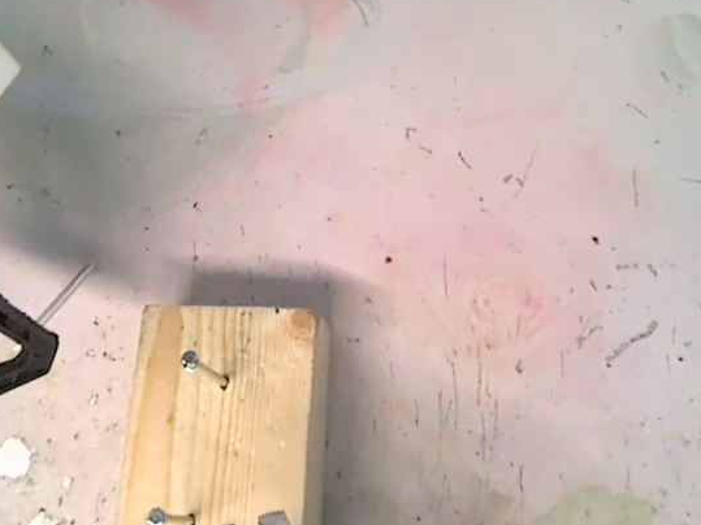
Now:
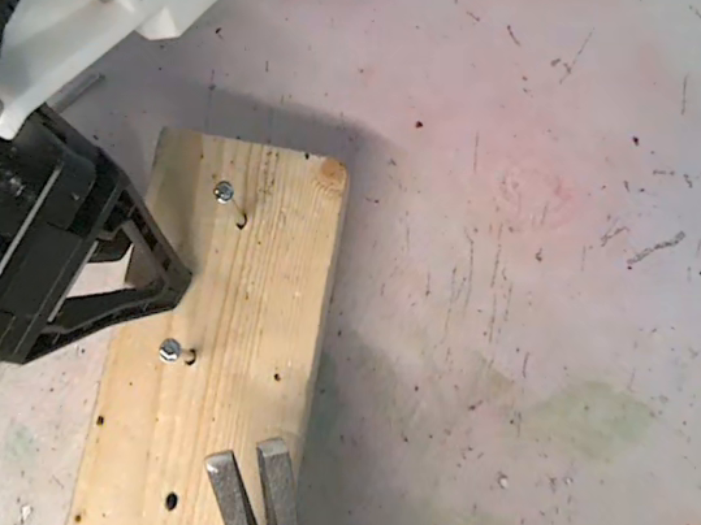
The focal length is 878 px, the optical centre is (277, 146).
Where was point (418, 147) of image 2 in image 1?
[390, 281]
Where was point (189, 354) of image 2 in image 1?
[187, 519]
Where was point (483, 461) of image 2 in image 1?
out of view
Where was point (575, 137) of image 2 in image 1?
[538, 246]
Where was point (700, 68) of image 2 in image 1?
[647, 160]
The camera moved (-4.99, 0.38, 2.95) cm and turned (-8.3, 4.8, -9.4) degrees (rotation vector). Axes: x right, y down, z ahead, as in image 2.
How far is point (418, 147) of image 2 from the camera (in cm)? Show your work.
Same point in image 1: (390, 281)
Lens distortion: small, but non-square pixels can throw off triangulation
Depth by eye ≈ 39.4 cm
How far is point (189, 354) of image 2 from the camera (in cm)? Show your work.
Same point in image 1: (187, 519)
Lens distortion: small, but non-square pixels can throw off triangulation
Depth by eye ≈ 33.5 cm
